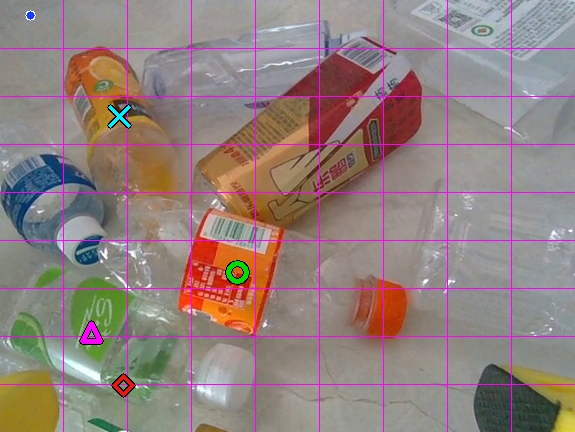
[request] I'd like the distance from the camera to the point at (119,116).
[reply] 30.5 centimeters
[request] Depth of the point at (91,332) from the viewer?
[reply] 21.5 centimeters
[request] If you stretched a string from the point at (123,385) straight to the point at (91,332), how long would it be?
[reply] 3.3 centimeters
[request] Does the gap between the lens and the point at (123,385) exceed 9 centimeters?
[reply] yes
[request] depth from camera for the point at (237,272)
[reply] 20.0 centimeters
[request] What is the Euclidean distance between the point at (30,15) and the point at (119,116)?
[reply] 42.7 centimeters
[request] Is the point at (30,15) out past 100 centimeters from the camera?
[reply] no
